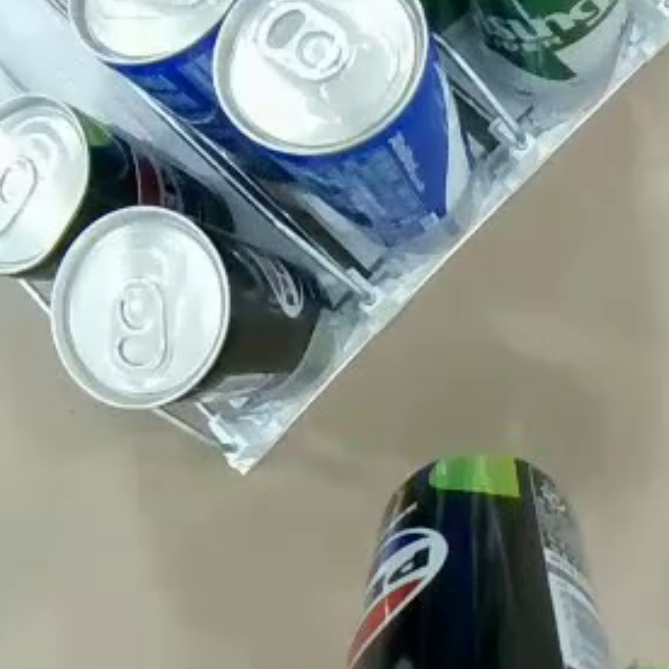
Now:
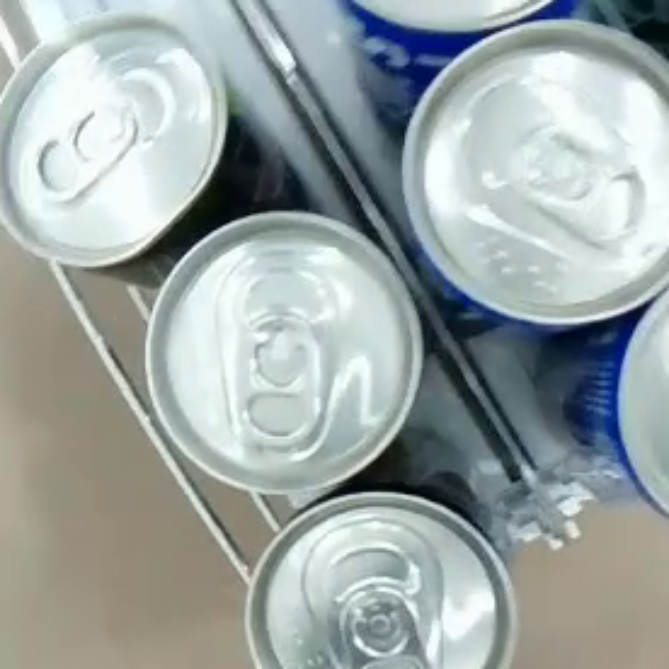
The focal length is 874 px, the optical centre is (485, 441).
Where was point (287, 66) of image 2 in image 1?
hidden
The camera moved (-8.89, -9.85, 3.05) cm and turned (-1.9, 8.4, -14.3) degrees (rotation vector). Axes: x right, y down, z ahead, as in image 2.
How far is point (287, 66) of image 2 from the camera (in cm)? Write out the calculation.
Same point in image 1: hidden, so can't triangulate
Depth ≈ 26.6 cm
